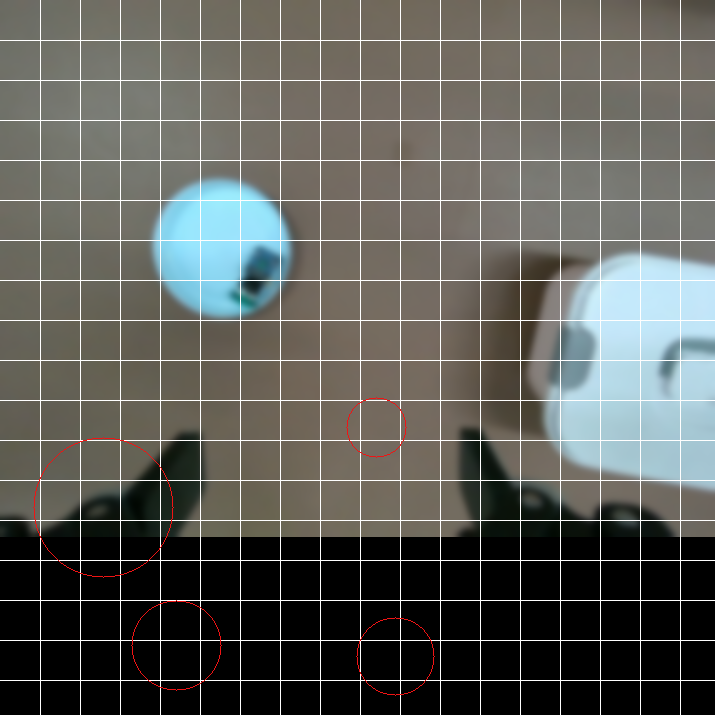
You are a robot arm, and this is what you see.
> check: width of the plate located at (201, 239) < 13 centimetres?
No.
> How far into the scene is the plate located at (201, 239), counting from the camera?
It's roughly 59 centimetres from the lens.
